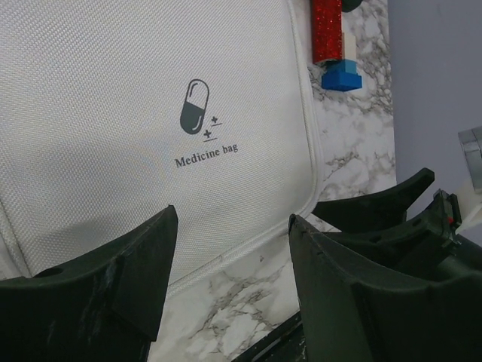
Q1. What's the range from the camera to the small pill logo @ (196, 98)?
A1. 208 mm.

